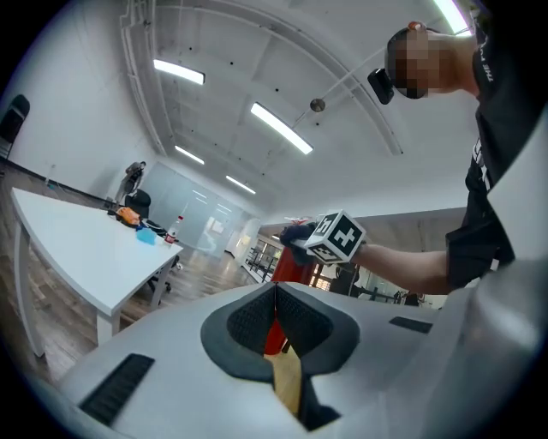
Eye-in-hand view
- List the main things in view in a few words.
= Person, patterned cube, gripper jaws, red object, white table, bottle, chairs, ceiling lights
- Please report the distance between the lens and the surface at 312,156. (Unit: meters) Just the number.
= 3.21
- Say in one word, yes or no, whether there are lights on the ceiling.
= Yes
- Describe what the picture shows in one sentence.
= A fisheye view from a gripper shows a person in a dark T-shirt reaching out an arm beside a black-and-white patterned cube, in a bright room with a white table and ceiling lights.
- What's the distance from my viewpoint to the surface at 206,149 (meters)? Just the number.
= 4.37
